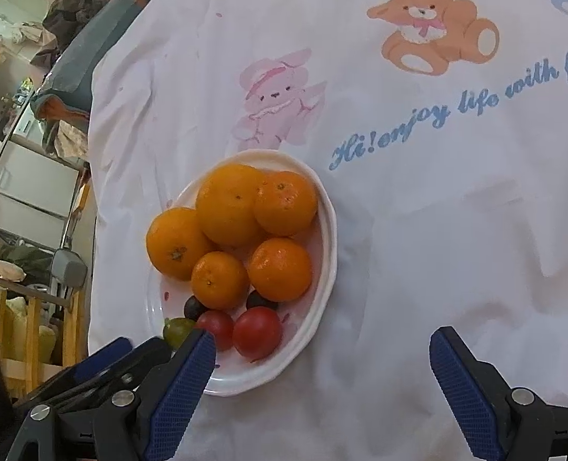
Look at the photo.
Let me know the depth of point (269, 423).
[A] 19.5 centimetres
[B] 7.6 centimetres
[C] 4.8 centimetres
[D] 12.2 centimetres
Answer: [A] 19.5 centimetres
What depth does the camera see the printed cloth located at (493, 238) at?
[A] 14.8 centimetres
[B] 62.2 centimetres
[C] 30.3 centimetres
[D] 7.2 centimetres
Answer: [A] 14.8 centimetres
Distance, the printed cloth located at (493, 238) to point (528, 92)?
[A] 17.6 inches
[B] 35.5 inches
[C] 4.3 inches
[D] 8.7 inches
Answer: [C] 4.3 inches
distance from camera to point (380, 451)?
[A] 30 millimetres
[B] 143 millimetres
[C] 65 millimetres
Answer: [B] 143 millimetres
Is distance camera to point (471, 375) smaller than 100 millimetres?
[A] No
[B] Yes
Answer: [B] Yes
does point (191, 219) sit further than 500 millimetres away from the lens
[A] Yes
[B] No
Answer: [B] No
